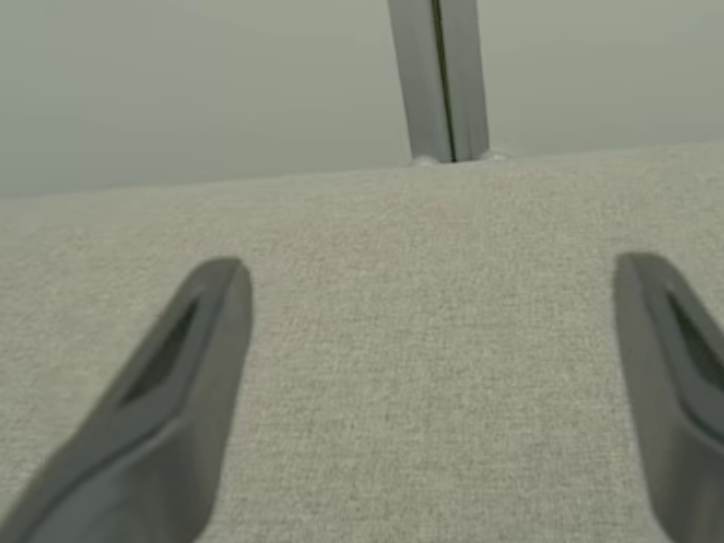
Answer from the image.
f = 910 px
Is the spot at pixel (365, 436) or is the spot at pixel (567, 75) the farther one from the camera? spot at pixel (567, 75)
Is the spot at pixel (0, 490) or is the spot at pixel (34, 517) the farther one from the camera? spot at pixel (0, 490)
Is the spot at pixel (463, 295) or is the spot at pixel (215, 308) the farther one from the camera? spot at pixel (463, 295)
